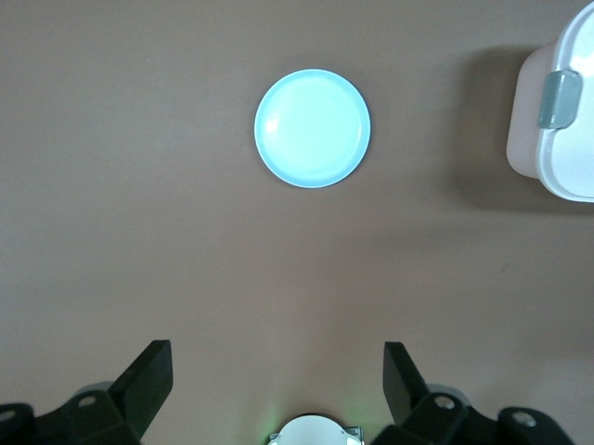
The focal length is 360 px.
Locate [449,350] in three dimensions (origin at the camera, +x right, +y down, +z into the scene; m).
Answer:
(0.281, 0.234, 0.670)

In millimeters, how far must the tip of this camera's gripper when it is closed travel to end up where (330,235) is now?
475

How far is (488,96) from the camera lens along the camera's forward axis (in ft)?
1.87

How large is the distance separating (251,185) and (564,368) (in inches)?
26.36

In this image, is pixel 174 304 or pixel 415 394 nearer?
pixel 415 394

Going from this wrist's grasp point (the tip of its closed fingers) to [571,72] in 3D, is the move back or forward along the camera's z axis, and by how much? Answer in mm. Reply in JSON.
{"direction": "forward", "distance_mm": 249}

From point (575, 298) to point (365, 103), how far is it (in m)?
0.51

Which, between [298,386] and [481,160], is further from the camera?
[298,386]

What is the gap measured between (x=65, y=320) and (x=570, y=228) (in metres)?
0.94

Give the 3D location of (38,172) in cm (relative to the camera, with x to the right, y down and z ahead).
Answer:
(-46.6, -9.6, 63.5)

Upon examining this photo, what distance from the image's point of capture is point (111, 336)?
699 millimetres

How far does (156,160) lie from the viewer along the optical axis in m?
0.62

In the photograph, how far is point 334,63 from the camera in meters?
0.57

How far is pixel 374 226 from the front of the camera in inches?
24.63

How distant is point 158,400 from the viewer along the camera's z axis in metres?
0.14

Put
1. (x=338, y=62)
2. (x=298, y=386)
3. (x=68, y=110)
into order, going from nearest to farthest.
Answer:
(x=338, y=62) < (x=68, y=110) < (x=298, y=386)

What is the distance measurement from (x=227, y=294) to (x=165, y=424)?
327 mm

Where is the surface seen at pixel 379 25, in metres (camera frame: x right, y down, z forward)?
(0.123, -0.313, 0.556)

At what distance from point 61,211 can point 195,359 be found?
0.37 metres

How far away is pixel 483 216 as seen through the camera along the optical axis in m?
0.61

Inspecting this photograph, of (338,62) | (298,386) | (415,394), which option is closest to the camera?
(415,394)

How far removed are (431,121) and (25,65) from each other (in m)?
0.68

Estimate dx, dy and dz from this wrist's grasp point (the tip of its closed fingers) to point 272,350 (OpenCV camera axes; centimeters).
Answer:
(-4.3, 17.7, 52.5)

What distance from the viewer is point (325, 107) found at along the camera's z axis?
58.0 cm

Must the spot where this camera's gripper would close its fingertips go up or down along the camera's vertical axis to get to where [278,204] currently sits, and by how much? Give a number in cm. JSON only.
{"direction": "up", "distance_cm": 10.1}

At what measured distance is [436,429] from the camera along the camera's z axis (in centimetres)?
9.2

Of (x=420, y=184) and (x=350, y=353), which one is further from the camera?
(x=350, y=353)
